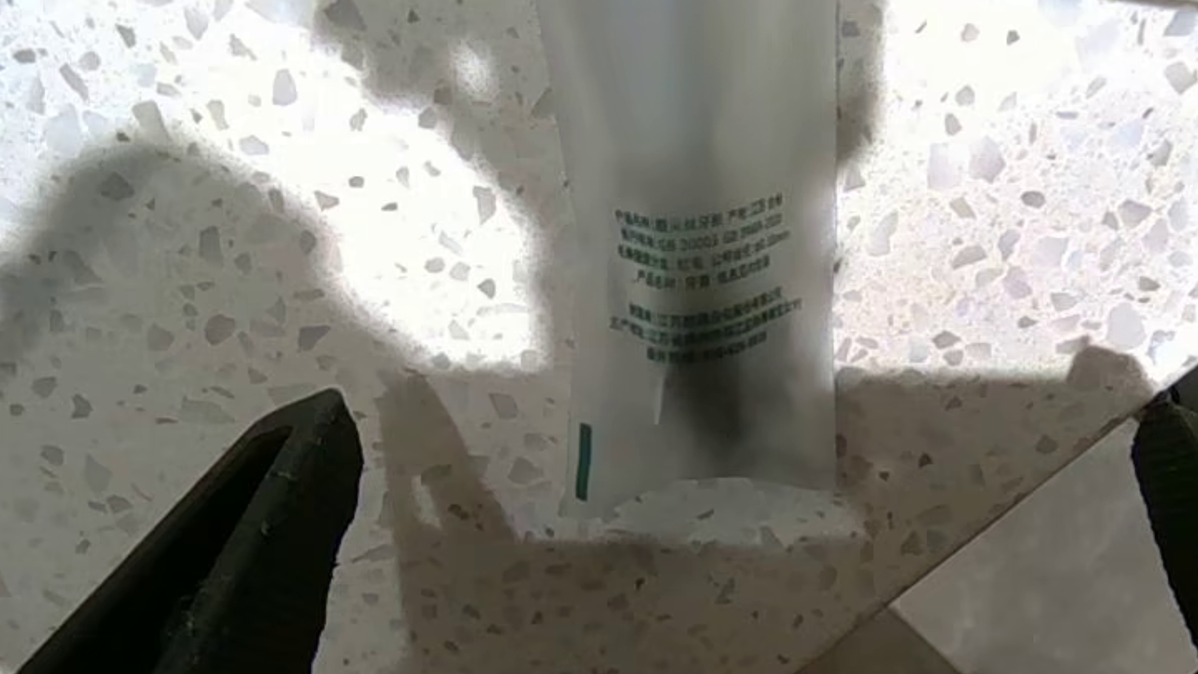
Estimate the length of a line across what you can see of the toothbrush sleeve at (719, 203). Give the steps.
Physical size ≈ 3.1 cm
Edge pixels: (571, 203), (836, 203)
Apparent size = 836 - 571 = 265 px
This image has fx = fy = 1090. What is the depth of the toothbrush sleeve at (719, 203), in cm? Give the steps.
Depth = focal length × physical size / apparent size = 1090 × 3.1 / 265 = 12.8 cm
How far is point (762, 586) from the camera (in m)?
0.160
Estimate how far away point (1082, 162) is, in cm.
13.1
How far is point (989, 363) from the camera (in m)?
0.143
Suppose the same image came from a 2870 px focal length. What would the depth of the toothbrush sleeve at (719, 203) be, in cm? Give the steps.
Depth = focal length × physical size / apparent size = 2870 × 3.1 / 265 = 33.6 cm
